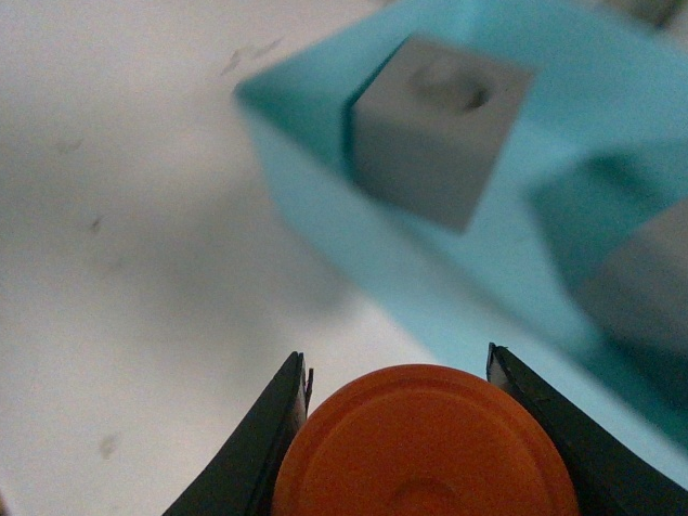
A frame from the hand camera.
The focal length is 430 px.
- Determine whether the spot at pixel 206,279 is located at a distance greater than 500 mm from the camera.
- No
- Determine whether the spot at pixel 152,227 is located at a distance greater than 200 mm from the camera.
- Yes
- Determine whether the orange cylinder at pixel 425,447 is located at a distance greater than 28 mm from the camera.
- Yes
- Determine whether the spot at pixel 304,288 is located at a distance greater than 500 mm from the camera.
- No
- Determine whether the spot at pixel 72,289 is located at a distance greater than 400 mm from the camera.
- No
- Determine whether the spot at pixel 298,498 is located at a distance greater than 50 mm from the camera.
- Yes
